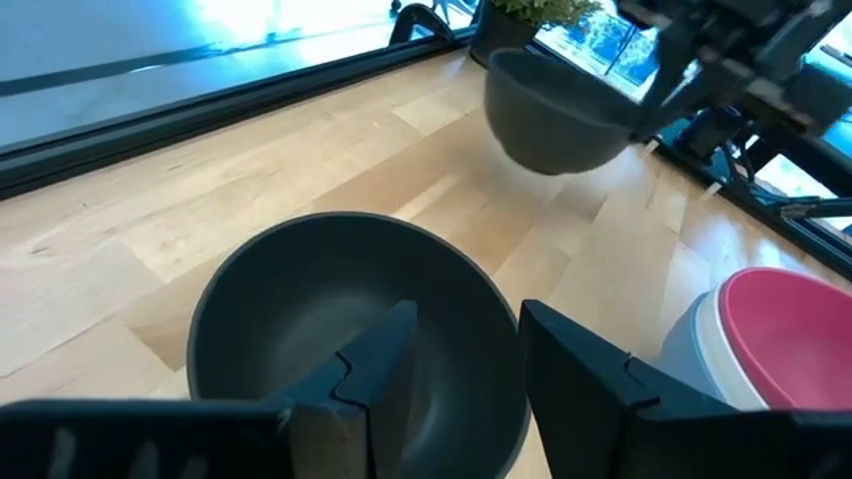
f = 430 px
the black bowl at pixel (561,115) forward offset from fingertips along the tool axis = 249 mm
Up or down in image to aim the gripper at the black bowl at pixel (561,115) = Up
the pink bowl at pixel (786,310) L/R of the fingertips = Right
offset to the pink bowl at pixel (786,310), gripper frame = Right: 258 mm, down: 102 mm and forward: 190 mm
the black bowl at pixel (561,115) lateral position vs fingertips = Right: 90 mm
